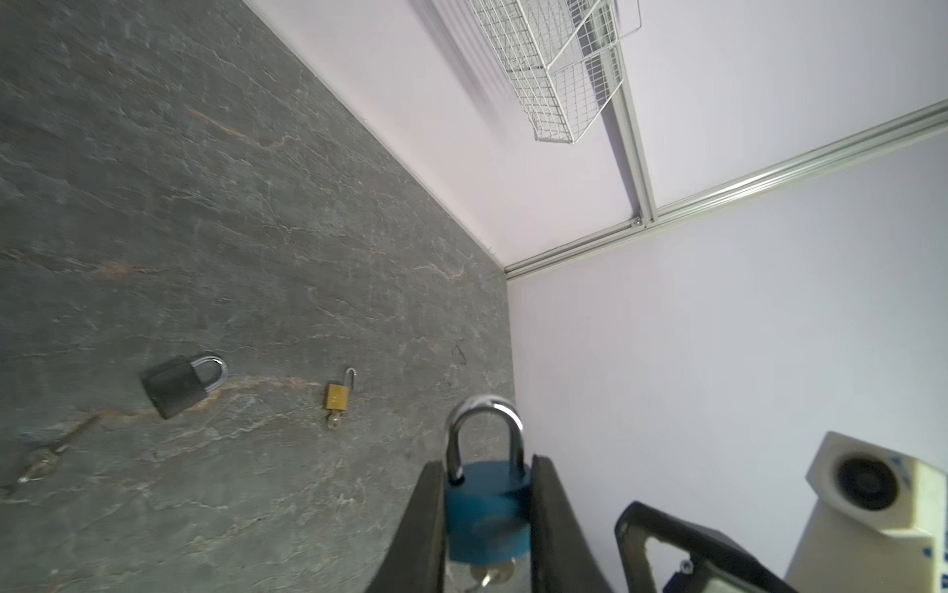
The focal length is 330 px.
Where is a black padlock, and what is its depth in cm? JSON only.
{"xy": [173, 384], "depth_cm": 25.1}
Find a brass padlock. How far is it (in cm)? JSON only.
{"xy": [337, 392], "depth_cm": 37.2}
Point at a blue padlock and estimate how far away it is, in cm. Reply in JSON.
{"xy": [489, 487], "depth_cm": 8.0}
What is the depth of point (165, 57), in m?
0.319
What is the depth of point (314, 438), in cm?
34.5
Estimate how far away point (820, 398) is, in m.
0.572
